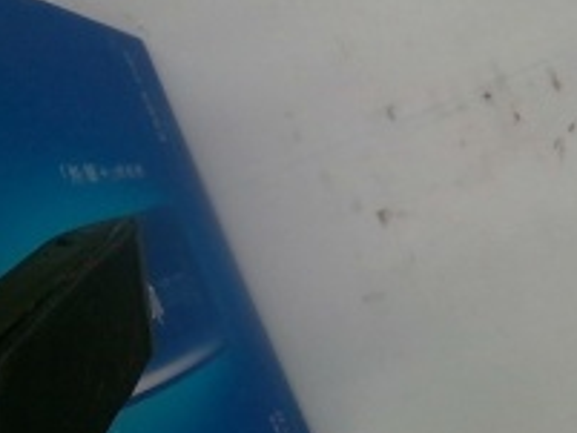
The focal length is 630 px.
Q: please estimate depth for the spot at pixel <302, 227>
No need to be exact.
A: The distance between the lens and the spot at pixel <302, 227> is 12 inches.
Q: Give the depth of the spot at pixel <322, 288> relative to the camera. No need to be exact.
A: From the viewpoint of this photo, the spot at pixel <322, 288> is 12 inches away.
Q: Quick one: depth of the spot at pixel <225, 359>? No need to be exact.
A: The picture puts the spot at pixel <225, 359> at a depth of 11 inches.
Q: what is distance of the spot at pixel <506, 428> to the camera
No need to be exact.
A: The camera sees the spot at pixel <506, 428> at a depth of 12 inches.
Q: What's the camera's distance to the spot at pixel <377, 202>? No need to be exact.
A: Looking through the camera, the spot at pixel <377, 202> is about 12 inches away.
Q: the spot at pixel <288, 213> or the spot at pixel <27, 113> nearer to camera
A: Of the spot at pixel <288, 213> and the spot at pixel <27, 113>, the one in front from the camera's view is the spot at pixel <27, 113>.
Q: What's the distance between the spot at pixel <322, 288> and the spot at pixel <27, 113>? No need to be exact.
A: In the real scene, the spot at pixel <322, 288> and the spot at pixel <27, 113> are separated by 6 inches, point to point.
